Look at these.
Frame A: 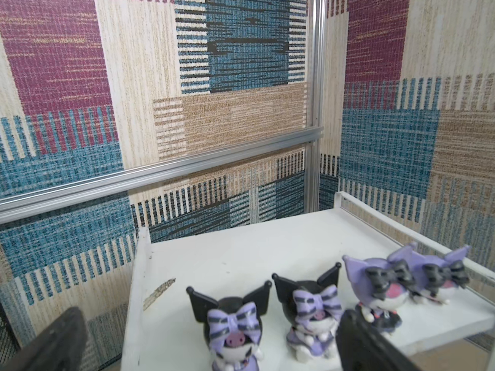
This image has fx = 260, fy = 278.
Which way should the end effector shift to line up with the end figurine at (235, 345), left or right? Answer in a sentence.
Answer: To reach the end figurine at (235, 345), the hand has to go right.
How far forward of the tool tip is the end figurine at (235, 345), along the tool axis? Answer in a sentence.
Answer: Moving straight along its axis, the tool tip reaches the level of the end figurine at (235, 345) after 3.1 cm.
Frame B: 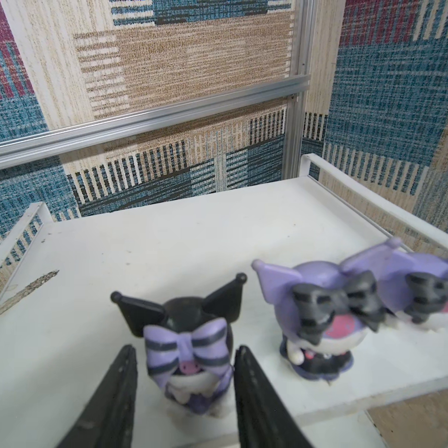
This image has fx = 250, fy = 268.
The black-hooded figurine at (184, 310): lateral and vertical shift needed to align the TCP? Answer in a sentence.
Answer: Pointing the fingers straight at the black-hooded figurine at (184, 310) calls for a shift of 0.2 cm to the left and 1.6 cm up.
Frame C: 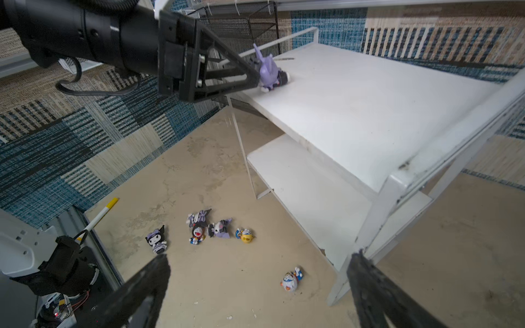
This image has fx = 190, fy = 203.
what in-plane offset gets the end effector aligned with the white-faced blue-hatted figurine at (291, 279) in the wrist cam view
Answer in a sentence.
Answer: Along its own axes, the gripper should go toward the white-faced blue-hatted figurine at (291, 279) by 6.6 cm to the right and 27.6 cm down.
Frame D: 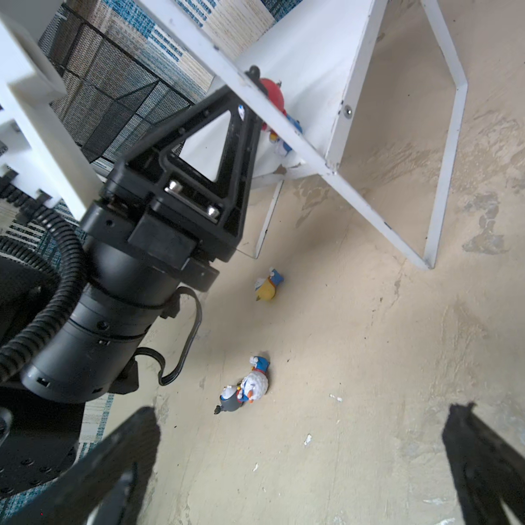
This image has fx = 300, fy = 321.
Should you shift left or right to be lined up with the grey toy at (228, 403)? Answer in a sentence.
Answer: The lateral correction needed for the grey toy at (228, 403) is to the left.
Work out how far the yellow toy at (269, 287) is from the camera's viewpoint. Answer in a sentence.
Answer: Seen from the camera, the yellow toy at (269, 287) lies at a depth of 39.8 cm.
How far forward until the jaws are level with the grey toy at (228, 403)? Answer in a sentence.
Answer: Looking down the gripper's axis, the fingertips are behind the grey toy at (228, 403) by 18.8 cm.
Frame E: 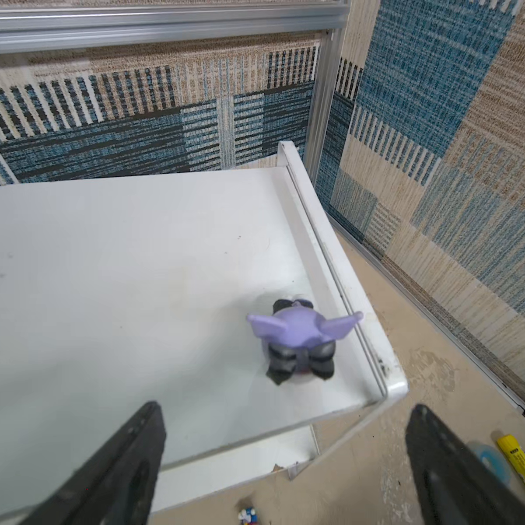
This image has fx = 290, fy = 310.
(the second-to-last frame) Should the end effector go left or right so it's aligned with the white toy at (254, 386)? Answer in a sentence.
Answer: Compared with the jaws, the white toy at (254, 386) is off to the left.
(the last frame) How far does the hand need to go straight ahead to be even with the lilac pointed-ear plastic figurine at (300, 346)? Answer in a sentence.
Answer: Ignoring sideways offset, the lilac pointed-ear plastic figurine at (300, 346) is ahead of the fingertips along the tool axis by 3.6 cm.
